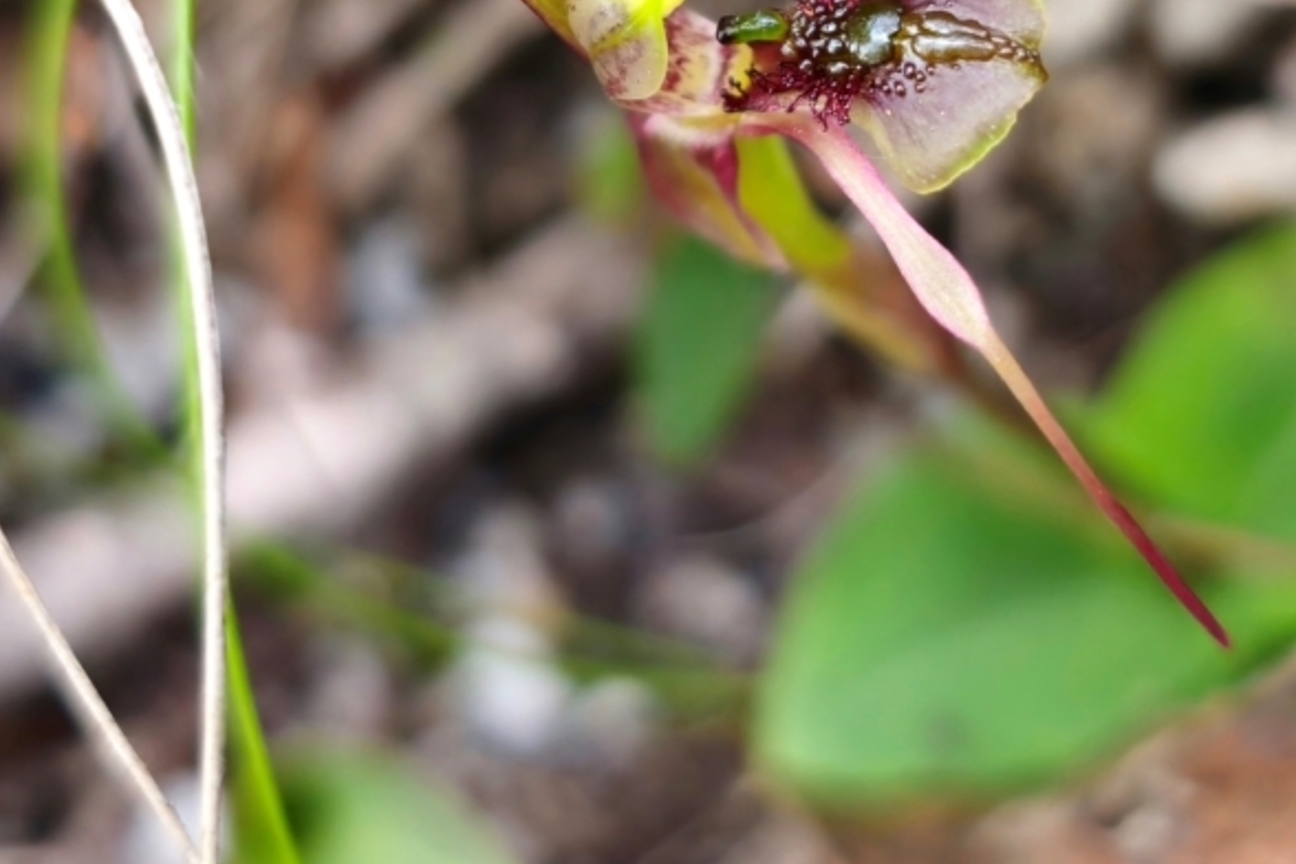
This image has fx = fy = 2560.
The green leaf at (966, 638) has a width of 0.7 inches.
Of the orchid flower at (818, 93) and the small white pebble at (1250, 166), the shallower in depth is the orchid flower.
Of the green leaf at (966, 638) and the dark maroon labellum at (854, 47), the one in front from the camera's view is the dark maroon labellum.
